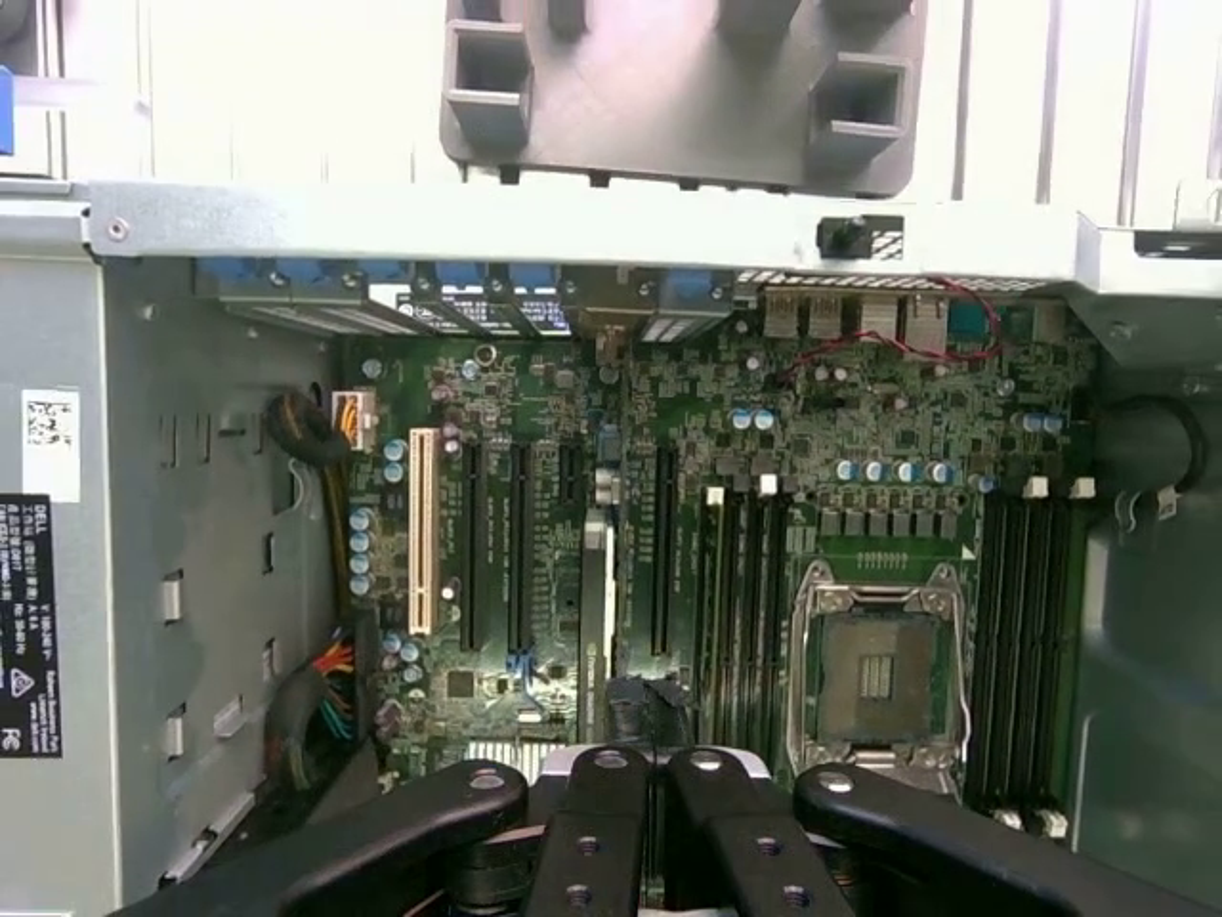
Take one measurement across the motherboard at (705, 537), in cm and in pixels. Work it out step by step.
Physical size ≈ 28.4 cm
Opposite edges: (350, 529), (1013, 545)
Apparent size = sqrt((1013 - 350)^2 + (545 - 529)^2) = 663 px
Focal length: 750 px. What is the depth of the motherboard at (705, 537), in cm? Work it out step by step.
Depth = focal length * physical size / apparent size = 750 * 28.4 / 663 = 32.1 cm
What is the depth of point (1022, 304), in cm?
29.9
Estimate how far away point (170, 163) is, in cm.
32.7
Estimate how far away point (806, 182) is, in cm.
33.1
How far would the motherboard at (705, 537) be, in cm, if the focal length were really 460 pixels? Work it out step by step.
Depth = focal length * physical size / apparent size = 460 * 28.4 / 663 = 19.7 cm
